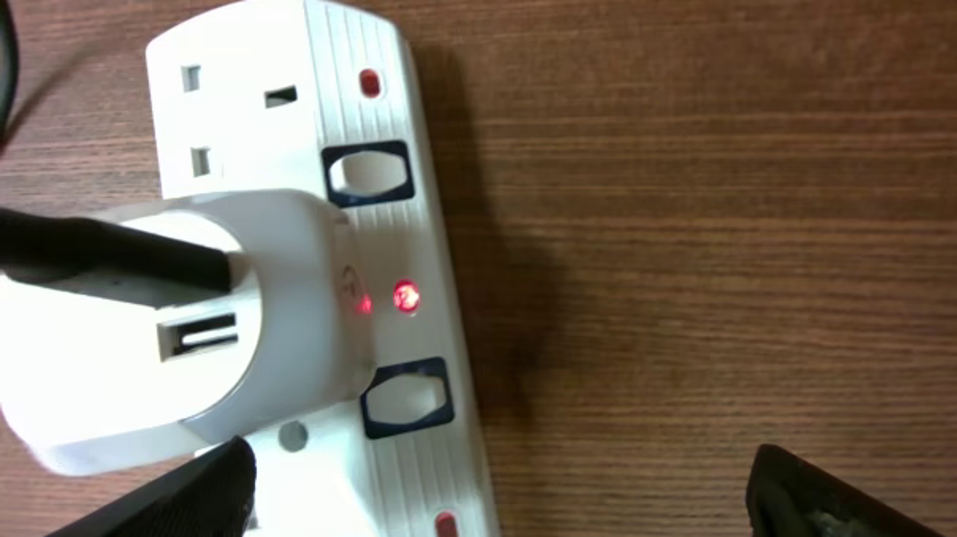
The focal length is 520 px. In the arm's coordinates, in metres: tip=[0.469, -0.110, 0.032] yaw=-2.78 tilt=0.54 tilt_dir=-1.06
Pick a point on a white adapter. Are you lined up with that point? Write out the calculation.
White adapter: at (138, 382)
Where the gripper would land: (516, 429)
Gap right in the picture ~ -0.061 m
Gap up in the picture ~ 0.017 m
Picture right, in the arm's axes = (cos(yaw), sin(yaw)) = (cos(-2.78), sin(-2.78)) = (-0.935, -0.354)
Picture up, in the arm's axes = (-sin(yaw), cos(yaw)) = (0.354, -0.935)
Move = gap right * picture right + gap up * picture up = -0.061 * (-0.935, -0.354) + 0.017 * (0.354, -0.935) = (0.063, 0.006) m
Goal = tip + move = (0.469, -0.110) + (0.063, 0.006) = (0.532, -0.104) m
Length of the move = sqrt(0.063**2 + 0.006**2) = 0.063 m
Lined up (within 0.02 m)? 0.063 >= 0.02, so no
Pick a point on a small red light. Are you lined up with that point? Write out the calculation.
Small red light: at (406, 290)
Where the gripper would land: (516, 429)
Gap right in the picture ~ -0.024 m
Gap up in the picture ~ 0.035 m
Picture right, in the arm's axes = (cos(yaw), sin(yaw)) = (cos(-2.78), sin(-2.78)) = (-0.935, -0.354)
Picture up, in the arm's axes = (-sin(yaw), cos(yaw)) = (0.354, -0.935)
Move = gap right * picture right + gap up * picture up = -0.024 * (-0.935, -0.354) + 0.035 * (0.354, -0.935) = (0.035, -0.024) m
Goal = tip + move = (0.469, -0.110) + (0.035, -0.024) = (0.504, -0.134) m
Length of the move = sqrt(0.035**2 + (-0.024)**2) = 0.042 m
Lined up (within 0.02 m)? 0.042 >= 0.02, so no
